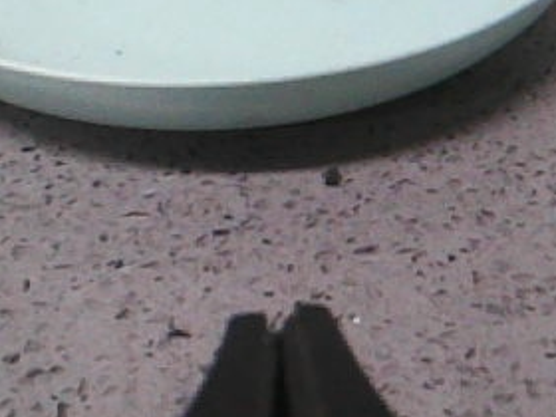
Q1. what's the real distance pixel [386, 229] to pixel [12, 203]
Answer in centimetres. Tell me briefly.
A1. Around 7.5 cm.

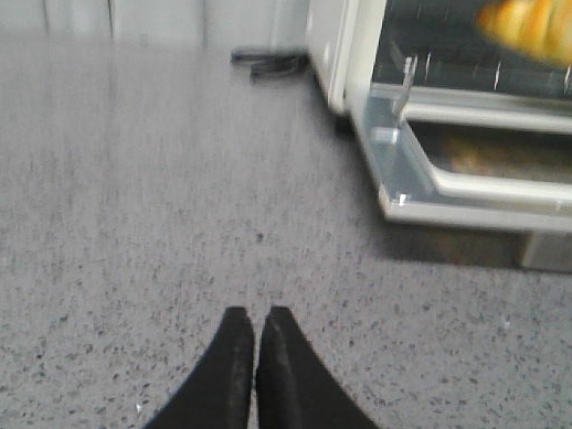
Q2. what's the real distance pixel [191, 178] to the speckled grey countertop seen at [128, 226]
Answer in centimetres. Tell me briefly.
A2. Around 6.5 cm.

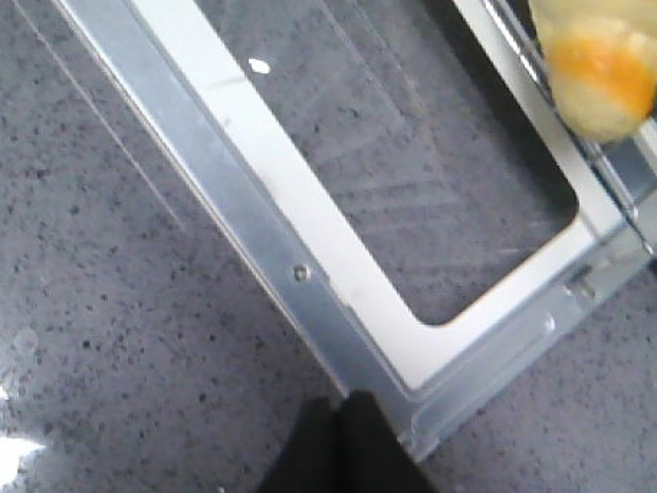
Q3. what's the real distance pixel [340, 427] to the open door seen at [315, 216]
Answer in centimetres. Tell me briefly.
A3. Around 16.1 cm.

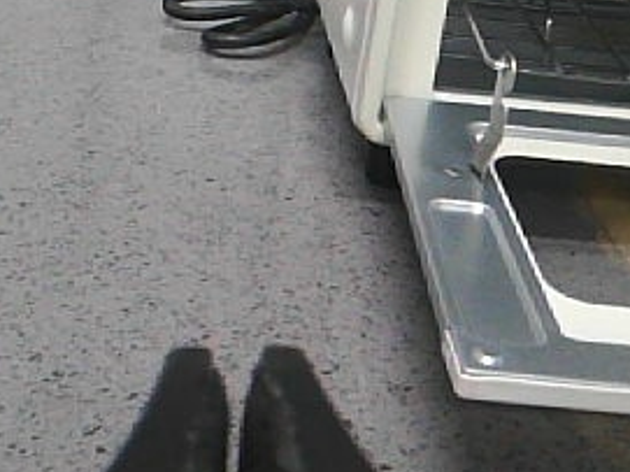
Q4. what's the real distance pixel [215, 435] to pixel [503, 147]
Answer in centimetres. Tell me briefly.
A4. Around 31.2 cm.

